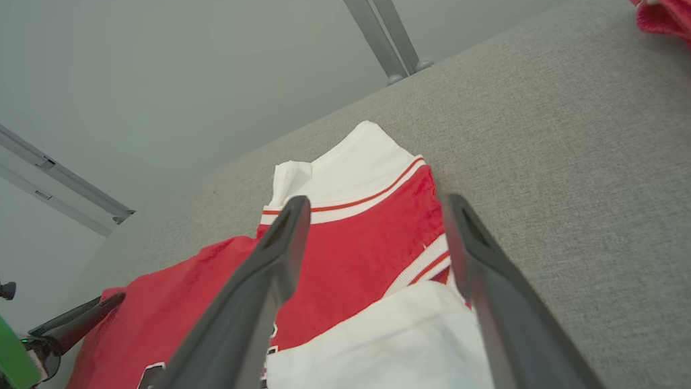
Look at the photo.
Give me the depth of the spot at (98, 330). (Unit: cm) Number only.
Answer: 39.4
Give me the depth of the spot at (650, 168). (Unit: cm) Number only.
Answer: 16.4
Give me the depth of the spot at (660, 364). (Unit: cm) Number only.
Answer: 12.3
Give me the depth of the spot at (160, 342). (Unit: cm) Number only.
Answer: 30.5
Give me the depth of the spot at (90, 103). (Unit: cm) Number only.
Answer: 81.4
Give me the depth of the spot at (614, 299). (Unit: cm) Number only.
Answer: 14.3
